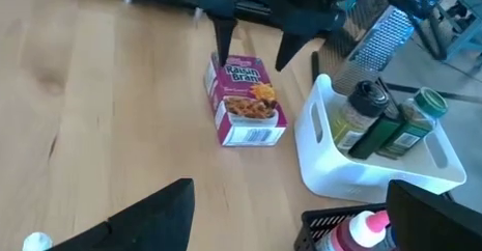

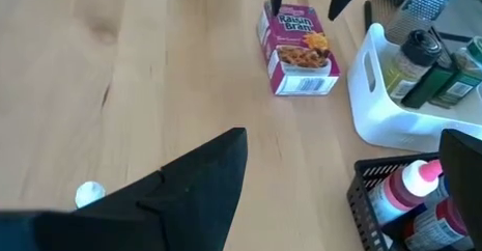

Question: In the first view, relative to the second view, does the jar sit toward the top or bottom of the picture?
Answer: bottom

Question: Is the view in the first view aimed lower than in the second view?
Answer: no

